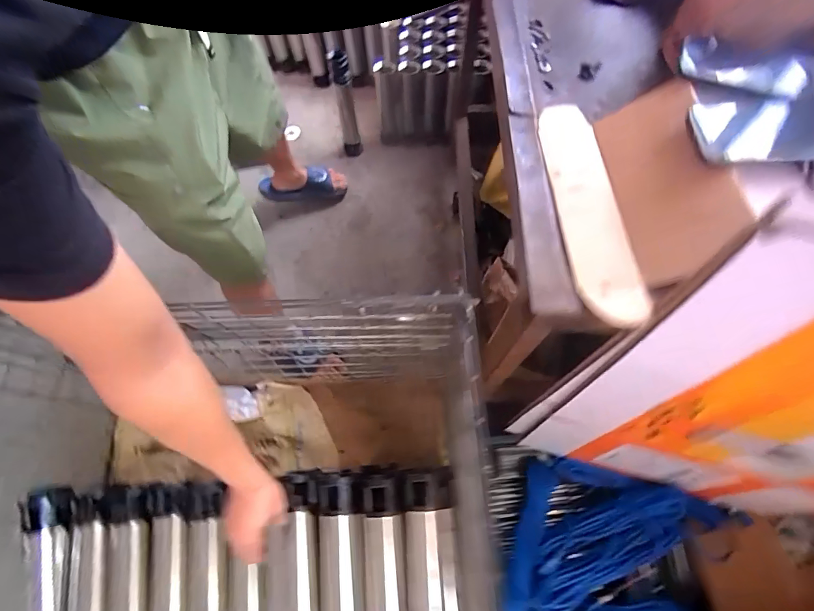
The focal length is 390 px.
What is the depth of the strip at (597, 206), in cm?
50.2
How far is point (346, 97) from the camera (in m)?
1.306
